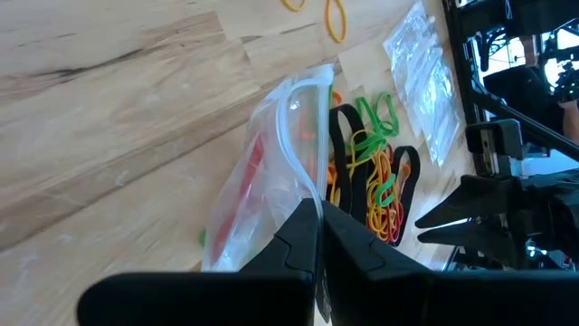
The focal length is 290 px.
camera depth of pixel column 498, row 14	520 millimetres
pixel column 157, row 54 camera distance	193 millimetres
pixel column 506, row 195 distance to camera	262 millimetres
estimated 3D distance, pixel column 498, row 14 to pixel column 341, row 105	440 millimetres
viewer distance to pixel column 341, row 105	303 millimetres
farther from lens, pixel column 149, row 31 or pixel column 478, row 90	pixel column 478, row 90
